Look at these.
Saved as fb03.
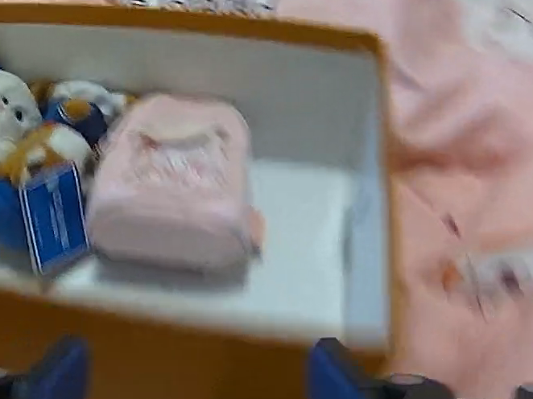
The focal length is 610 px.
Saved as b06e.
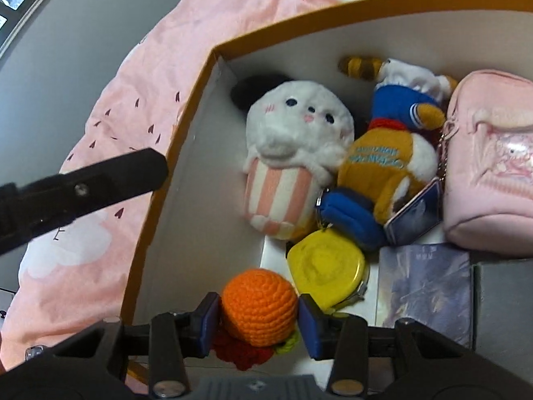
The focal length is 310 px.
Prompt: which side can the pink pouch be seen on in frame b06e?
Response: Right

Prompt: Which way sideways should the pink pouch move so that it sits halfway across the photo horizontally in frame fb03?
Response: Right

